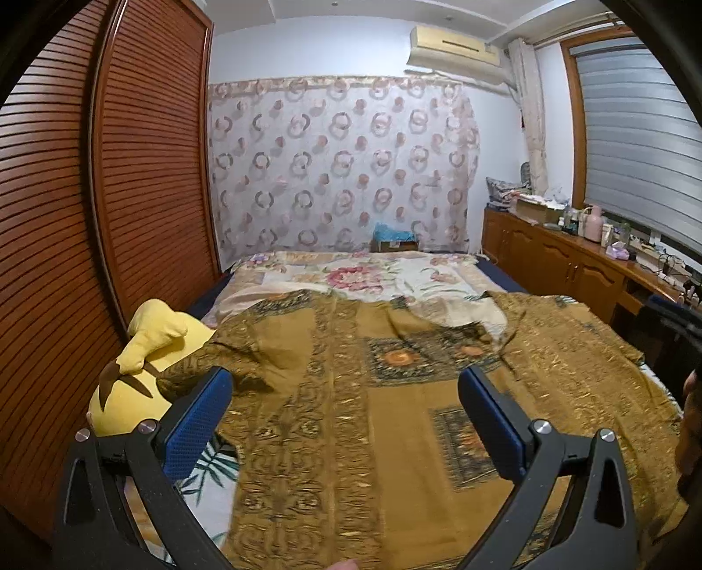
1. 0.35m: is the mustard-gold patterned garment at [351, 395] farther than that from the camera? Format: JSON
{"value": false}
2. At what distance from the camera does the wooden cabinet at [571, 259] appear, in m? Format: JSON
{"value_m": 1.177}
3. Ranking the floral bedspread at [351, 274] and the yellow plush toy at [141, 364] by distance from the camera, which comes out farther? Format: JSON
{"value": "floral bedspread"}
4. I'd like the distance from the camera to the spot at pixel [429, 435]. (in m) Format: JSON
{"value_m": 0.217}
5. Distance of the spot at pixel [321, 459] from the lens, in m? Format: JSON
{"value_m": 0.195}
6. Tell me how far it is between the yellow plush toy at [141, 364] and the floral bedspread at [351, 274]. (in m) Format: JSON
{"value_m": 1.010}
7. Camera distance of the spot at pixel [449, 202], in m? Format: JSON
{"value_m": 2.050}
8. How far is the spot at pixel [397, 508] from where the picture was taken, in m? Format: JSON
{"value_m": 0.155}
